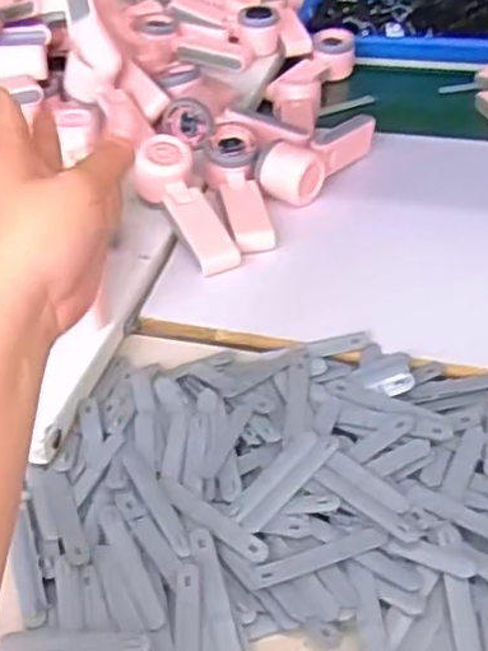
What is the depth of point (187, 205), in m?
0.717
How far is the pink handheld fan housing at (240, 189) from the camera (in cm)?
76.9
